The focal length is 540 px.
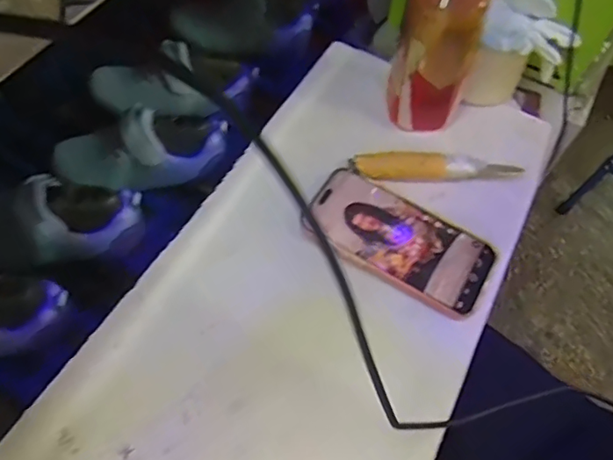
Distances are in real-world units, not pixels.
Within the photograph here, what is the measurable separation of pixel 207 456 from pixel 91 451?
8.1cm

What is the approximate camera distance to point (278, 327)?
420 millimetres

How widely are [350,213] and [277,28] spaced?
0.980 feet

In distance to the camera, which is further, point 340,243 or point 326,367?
point 340,243

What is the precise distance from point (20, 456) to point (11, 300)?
12.0 cm

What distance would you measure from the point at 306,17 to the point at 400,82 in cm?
21.4

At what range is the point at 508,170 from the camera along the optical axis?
20.86 inches

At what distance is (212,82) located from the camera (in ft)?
1.916

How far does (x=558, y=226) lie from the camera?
1.577 m

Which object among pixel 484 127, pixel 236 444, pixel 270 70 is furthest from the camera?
pixel 270 70

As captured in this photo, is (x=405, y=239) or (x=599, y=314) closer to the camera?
(x=405, y=239)

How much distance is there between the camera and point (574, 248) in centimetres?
153.6

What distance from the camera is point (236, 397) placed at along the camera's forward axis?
0.400m

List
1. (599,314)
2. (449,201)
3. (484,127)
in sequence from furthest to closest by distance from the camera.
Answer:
(599,314) → (484,127) → (449,201)

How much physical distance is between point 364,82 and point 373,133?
0.180 feet

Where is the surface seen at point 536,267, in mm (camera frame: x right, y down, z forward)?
(621, 101, 1465)

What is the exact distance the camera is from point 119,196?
1.633 ft

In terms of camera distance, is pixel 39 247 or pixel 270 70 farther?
pixel 270 70

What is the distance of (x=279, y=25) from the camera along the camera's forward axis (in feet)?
2.147

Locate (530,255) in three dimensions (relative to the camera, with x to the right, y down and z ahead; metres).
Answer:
(0.610, 0.071, 1.481)

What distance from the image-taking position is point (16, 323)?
433mm

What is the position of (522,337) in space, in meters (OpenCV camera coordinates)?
(0.532, 0.265, 1.338)

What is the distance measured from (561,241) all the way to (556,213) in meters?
0.100
